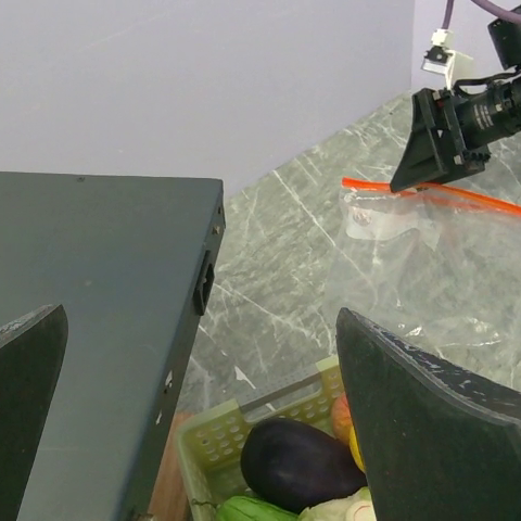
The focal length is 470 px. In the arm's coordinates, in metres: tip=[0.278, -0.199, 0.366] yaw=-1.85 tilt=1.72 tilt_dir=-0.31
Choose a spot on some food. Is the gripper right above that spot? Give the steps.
Food: pixel (299, 467)
Spot straight below the gripper: below the image
Offset right in the image ≈ 0.012 m
Offset up in the image ≈ 0.073 m
Image right, in the arm's axes = (cos(yaw), sin(yaw)) = (cos(-1.85), sin(-1.85)) = (-0.276, -0.961)
Image up, in the arm's axes = (-sin(yaw), cos(yaw)) = (0.961, -0.276)
Move = offset right × image right + offset up × image up = 0.012 × (-0.276, -0.961) + 0.073 × (0.961, -0.276) = (0.067, -0.032) m
Target = tip + move = (0.278, -0.199) + (0.067, -0.032) = (0.345, -0.231) m
Distance to move = √(0.067² + (-0.032)²) = 0.074 m
Lined up (within 0.02 m)? 0.074 ≥ 0.02, so no
